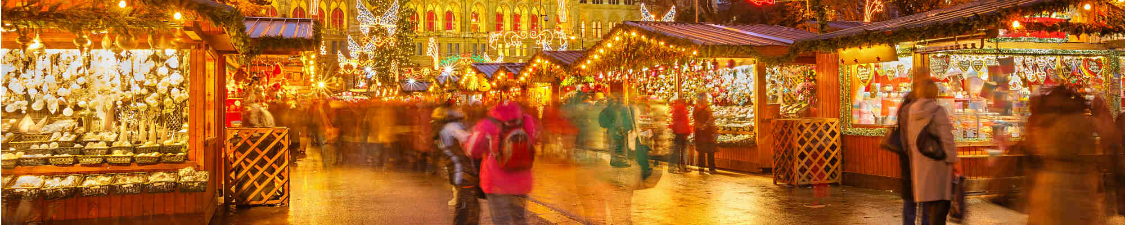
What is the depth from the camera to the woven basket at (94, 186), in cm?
659.0
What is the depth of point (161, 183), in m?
6.81
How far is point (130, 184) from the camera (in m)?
6.71
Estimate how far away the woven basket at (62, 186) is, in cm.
649.2
